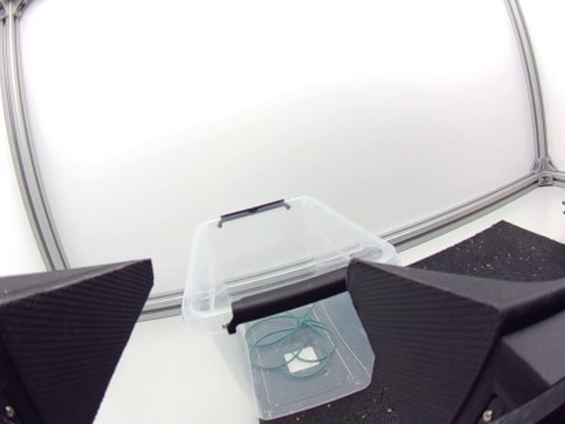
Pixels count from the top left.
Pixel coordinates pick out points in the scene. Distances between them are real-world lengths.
straight-line distance the point at (211,56) to the point at (33,191) - 45.3 cm
depth at the point at (88,88) - 49.2 cm
direct distance the point at (307,313)–the point at (88,88) - 58.6 cm
camera range to the point at (307,313) - 48.4 cm
3D distance between the point at (202,195) and the point at (185,382) - 34.6 cm
measured depth of the point at (211,56) - 52.8 cm
the point at (202,195) depth value - 58.8 cm
the point at (118,236) camera range - 57.4 cm
